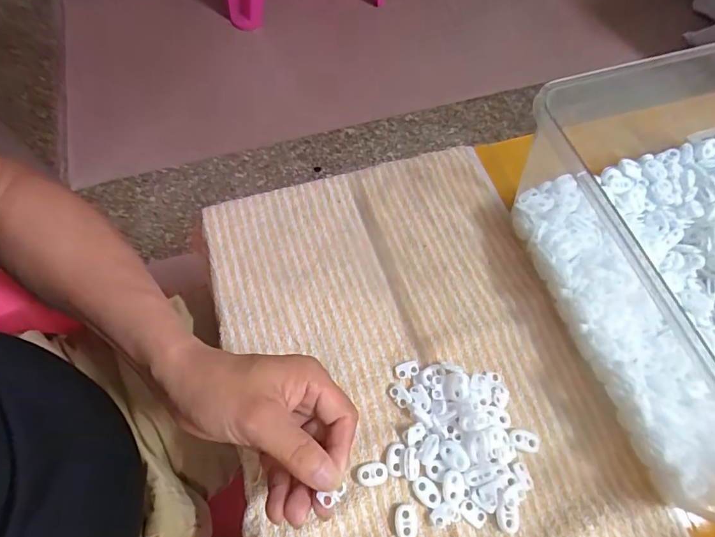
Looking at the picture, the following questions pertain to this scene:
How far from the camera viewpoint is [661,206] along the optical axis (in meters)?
0.38

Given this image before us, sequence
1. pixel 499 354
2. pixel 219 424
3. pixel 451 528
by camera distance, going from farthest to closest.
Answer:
pixel 499 354 → pixel 451 528 → pixel 219 424

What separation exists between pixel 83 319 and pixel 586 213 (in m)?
0.41

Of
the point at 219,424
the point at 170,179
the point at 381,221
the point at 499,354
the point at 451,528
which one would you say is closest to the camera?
the point at 219,424

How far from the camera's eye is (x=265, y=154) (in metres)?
1.05

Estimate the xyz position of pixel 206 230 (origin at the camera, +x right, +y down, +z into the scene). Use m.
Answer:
(-0.141, -0.036, 0.404)

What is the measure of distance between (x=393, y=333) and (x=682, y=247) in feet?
0.85

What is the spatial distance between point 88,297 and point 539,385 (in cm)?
34.8

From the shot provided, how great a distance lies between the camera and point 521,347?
362 millimetres

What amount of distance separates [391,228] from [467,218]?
7.3 cm

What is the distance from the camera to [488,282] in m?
0.39

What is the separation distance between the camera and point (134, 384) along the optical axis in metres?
0.40

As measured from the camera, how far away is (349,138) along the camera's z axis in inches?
42.29

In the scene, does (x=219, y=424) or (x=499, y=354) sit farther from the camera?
(x=499, y=354)

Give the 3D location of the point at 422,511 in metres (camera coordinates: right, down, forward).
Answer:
(0.047, 0.174, 0.311)

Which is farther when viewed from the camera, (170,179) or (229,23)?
(229,23)

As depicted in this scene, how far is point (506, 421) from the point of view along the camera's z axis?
1.090 ft

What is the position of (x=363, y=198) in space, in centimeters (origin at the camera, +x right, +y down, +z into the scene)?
(0.6, -6.8, 42.4)

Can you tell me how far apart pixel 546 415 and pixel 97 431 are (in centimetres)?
35.4

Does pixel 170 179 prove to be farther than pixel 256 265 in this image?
Yes

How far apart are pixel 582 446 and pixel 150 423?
369mm

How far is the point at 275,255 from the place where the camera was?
0.40 m

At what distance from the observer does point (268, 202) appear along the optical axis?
0.42 metres
